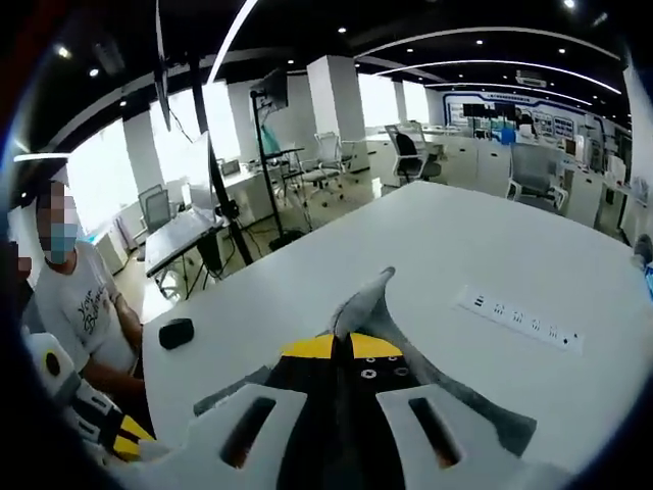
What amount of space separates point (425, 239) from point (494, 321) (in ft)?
0.928

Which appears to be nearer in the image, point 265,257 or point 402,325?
point 402,325

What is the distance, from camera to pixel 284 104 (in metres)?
1.332

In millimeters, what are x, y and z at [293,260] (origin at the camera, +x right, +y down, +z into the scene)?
(-110, 54, 531)

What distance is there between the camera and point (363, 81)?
431.4cm

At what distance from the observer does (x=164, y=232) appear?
57.9 centimetres

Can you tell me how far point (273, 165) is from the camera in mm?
2100

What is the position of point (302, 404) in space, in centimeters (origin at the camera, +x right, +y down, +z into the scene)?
(-1.1, 5.4, 5.4)

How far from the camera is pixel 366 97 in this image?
4464 millimetres

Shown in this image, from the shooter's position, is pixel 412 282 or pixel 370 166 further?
pixel 370 166

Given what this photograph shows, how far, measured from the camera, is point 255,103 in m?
1.392

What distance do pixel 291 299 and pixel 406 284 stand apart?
227 millimetres

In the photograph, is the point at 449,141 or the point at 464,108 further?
the point at 464,108

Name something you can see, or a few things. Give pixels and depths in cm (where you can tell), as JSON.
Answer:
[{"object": "seated person", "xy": [77, 302]}, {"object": "white power strip", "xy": [521, 317]}, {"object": "black mouse", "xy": [176, 333], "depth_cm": 32.0}]

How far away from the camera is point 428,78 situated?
15.924 ft

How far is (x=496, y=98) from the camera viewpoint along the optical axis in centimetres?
382.0

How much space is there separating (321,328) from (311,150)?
15.212 feet

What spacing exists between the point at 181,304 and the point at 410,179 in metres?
2.127
